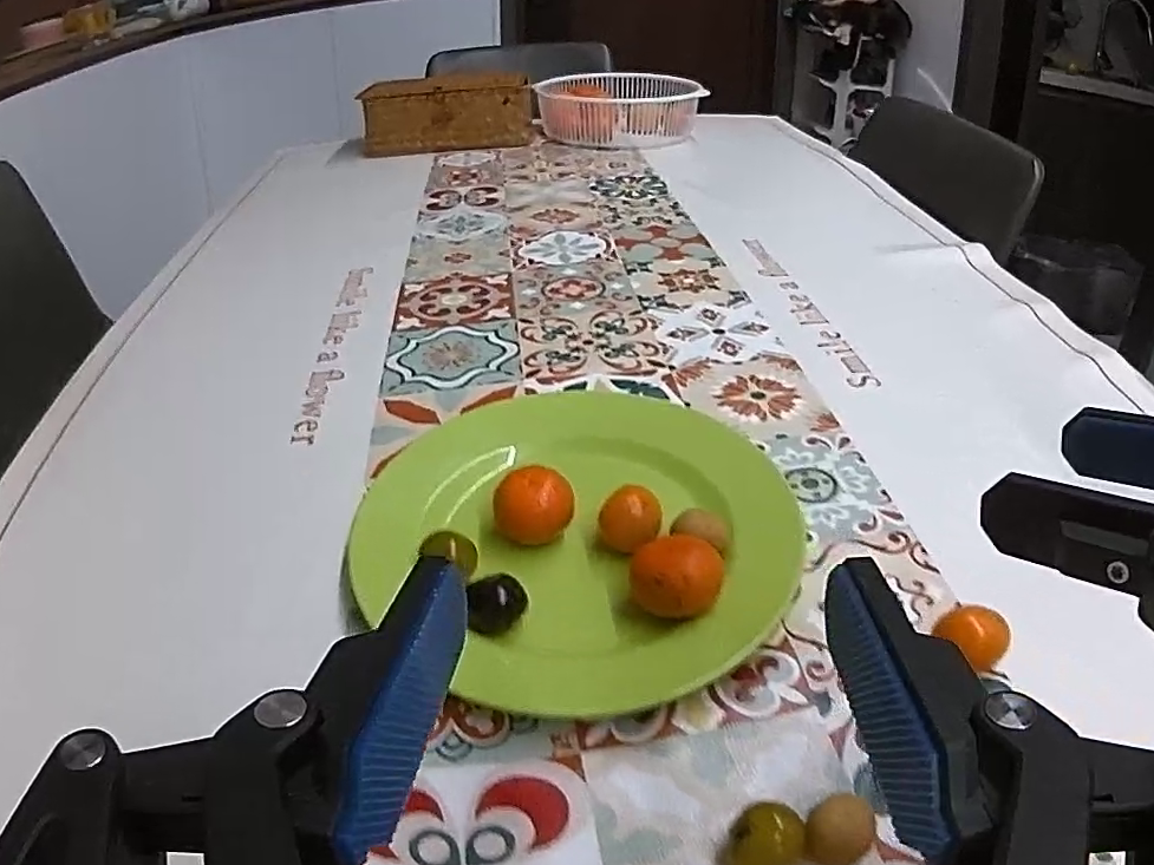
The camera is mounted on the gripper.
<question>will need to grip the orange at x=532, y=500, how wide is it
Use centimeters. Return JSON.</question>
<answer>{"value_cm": 3.9}</answer>
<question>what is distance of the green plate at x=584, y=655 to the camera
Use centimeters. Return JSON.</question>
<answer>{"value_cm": 28.9}</answer>
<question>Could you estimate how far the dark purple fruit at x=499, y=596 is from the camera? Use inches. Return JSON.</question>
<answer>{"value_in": 11.5}</answer>
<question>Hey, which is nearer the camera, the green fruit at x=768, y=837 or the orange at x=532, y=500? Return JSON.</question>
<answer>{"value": "green fruit"}</answer>
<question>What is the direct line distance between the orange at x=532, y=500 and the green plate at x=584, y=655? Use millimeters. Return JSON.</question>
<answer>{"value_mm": 78}</answer>
